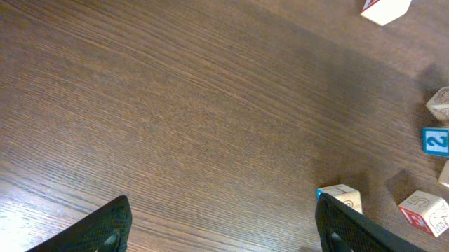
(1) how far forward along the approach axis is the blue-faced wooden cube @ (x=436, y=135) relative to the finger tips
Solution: about 15.0 cm
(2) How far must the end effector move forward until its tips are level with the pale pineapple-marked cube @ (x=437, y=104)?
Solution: about 16.8 cm
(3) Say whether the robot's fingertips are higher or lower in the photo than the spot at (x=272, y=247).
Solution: higher
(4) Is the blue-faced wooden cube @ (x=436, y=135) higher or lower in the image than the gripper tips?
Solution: higher
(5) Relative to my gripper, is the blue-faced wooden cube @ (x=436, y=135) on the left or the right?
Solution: right
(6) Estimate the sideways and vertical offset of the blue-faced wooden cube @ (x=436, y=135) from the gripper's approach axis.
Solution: right 23.4 cm, down 4.7 cm
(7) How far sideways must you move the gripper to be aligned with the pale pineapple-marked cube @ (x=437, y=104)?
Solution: right 23.9 cm
